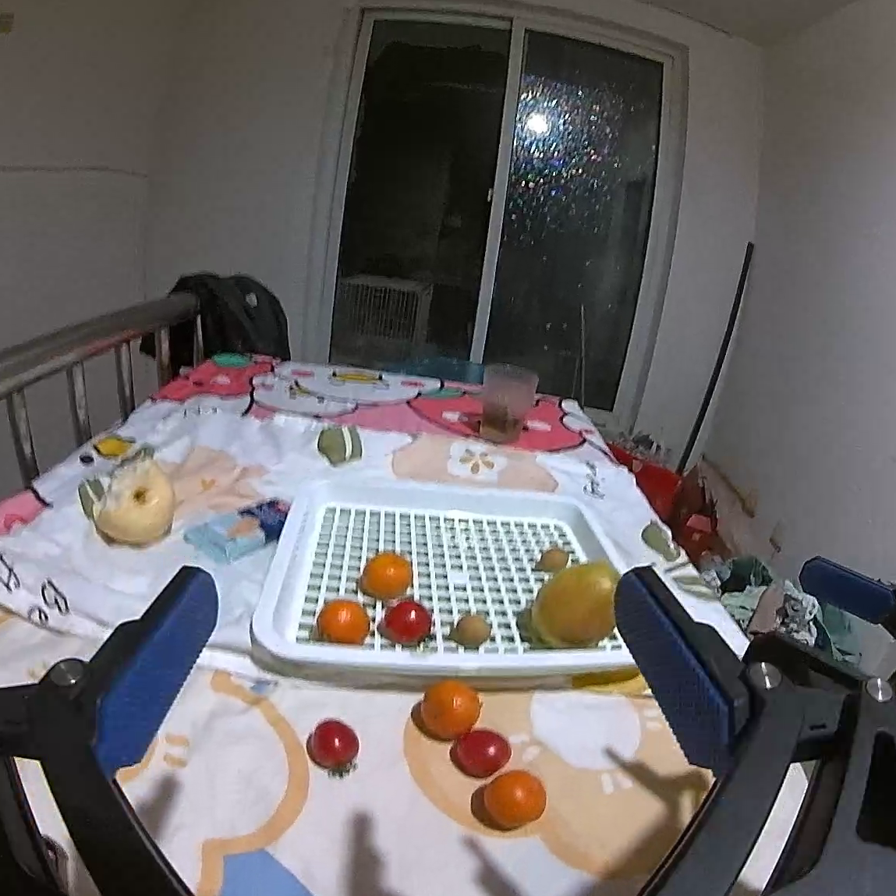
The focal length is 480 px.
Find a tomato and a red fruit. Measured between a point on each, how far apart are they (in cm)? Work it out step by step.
Tomato: pixel (480, 752), depth ~ 24.3 cm
Red fruit: pixel (406, 621), depth ~ 32.8 cm
Gap across the image ~ 7.3 cm
Depth gap = 32.8 - 24.3 = 8.5 cm
Distance = sqrt(gap across the image**2 + depth gap**2) = sqrt(7.3**2 + 8.5**2) = 11.2 cm
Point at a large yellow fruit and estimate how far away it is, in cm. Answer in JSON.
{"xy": [571, 614], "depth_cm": 31.8}
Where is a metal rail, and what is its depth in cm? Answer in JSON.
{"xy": [81, 343], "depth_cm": 59.0}
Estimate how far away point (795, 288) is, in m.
1.439
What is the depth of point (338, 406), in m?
0.816
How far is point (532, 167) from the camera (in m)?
1.897
